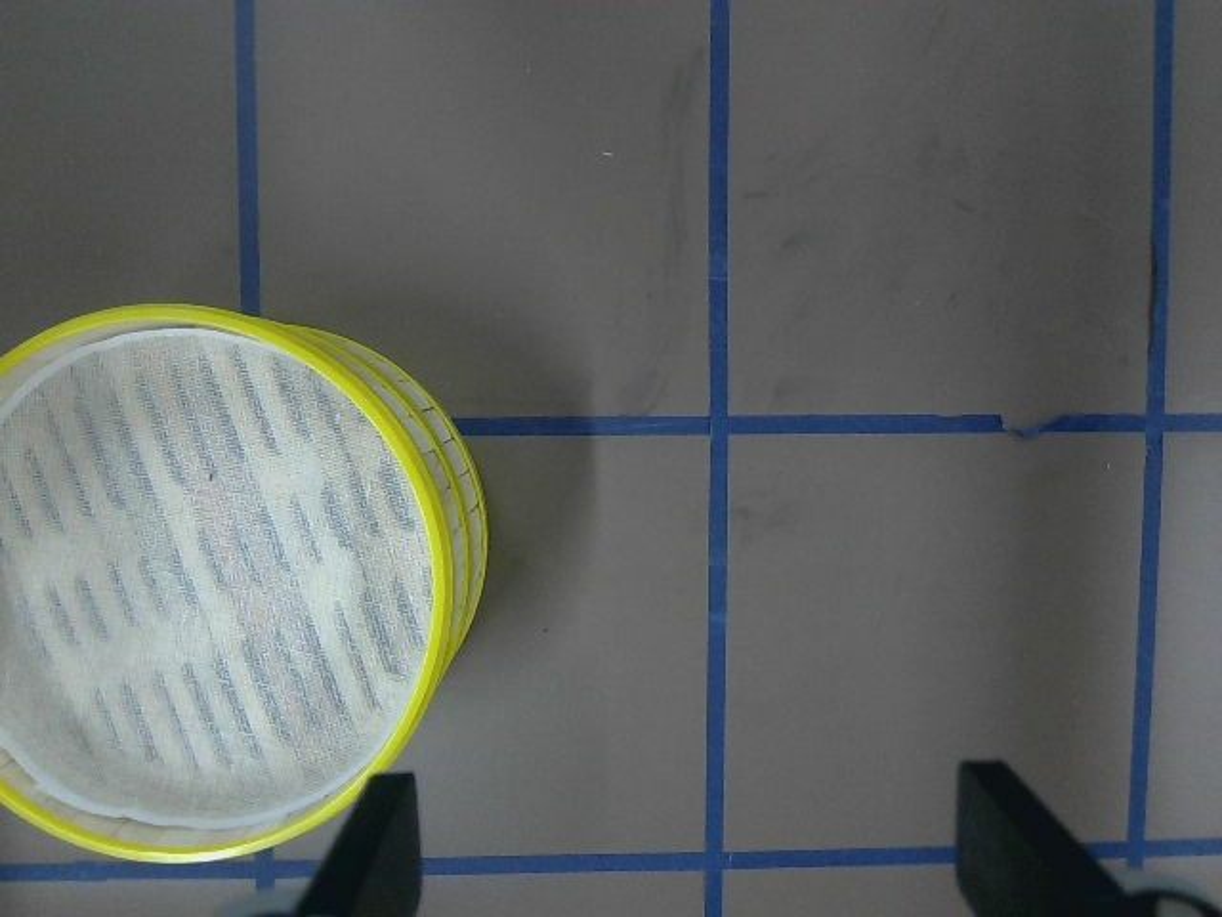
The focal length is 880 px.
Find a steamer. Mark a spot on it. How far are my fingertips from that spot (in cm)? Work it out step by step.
Where the fingertips would meet: at (682, 784), depth: about 16.0 cm
Steamer: at (222, 574), depth: about 37.9 cm
Forward = object depth - fingertip depth = 37.9 - 16.0 = 21.9 cm
Right of the fingertips: about -18.3 cm
Down from the fingertips: about -0.8 cm
Distance = sqrt(forward^2 + right^2 + down^2) = sqrt(21.9^2 + (-18.3)^2 + (-0.8)^2) = 28.6 cm
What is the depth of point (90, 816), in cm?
36.1
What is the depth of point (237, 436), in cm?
37.5
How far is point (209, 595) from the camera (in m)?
0.379
